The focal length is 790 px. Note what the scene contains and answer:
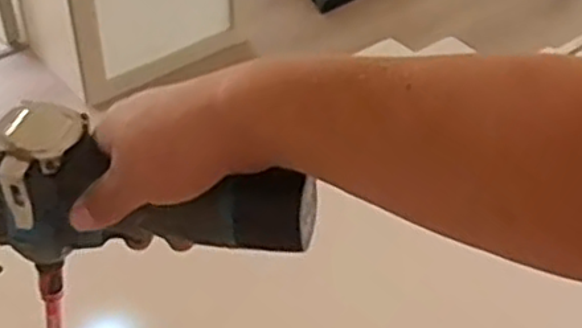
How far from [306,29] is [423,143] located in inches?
96.20

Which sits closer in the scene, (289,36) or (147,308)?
(147,308)

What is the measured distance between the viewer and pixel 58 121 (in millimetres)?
492

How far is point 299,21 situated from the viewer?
2772mm

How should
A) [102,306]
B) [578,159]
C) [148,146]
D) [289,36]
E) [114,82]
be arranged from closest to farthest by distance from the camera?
[578,159]
[148,146]
[102,306]
[114,82]
[289,36]

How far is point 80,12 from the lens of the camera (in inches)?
92.19

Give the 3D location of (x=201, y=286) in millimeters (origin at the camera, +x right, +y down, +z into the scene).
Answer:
(-73, 101, 670)

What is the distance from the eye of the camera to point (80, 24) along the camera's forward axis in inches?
93.25

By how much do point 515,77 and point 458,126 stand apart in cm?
3.5

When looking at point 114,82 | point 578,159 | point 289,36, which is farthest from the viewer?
point 289,36

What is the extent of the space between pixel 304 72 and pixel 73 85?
2.204 meters

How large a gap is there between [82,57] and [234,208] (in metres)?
2.066

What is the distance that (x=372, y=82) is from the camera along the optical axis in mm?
390

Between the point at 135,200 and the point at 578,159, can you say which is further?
the point at 135,200

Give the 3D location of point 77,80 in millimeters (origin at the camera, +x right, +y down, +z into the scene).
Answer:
(-657, -262, 2472)

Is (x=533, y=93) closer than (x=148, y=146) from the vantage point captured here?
Yes

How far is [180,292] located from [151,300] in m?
0.024

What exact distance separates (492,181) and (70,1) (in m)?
2.154

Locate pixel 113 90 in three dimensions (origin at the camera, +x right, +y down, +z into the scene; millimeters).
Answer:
(-546, -229, 2463)

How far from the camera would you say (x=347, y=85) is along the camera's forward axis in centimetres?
39.4

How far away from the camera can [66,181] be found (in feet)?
1.565

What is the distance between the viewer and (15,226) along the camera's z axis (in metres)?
0.505

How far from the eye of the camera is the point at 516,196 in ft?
1.164
